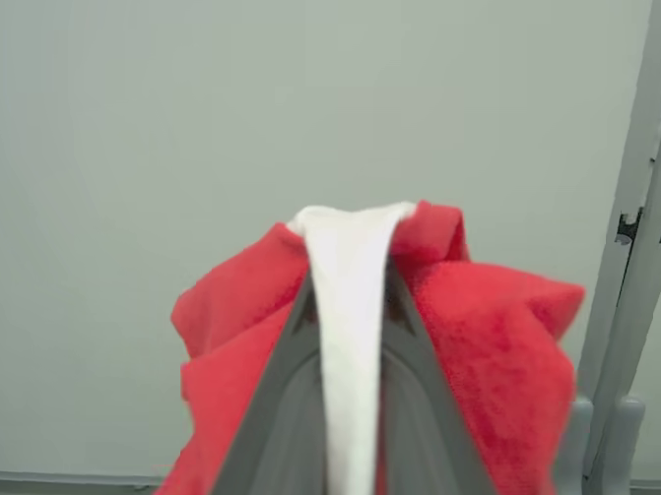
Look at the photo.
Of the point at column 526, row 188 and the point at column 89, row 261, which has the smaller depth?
The point at column 526, row 188.
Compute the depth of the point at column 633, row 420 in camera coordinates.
60.3 cm.
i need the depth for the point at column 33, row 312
63.2 cm.
